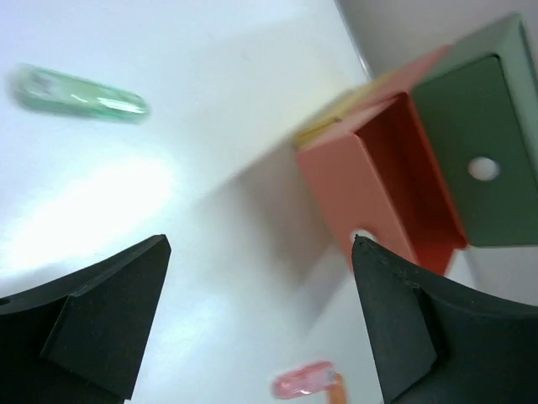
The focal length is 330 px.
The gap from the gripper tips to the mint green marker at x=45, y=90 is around 0.19 meters.
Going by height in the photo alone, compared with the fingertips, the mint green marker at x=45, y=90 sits higher.
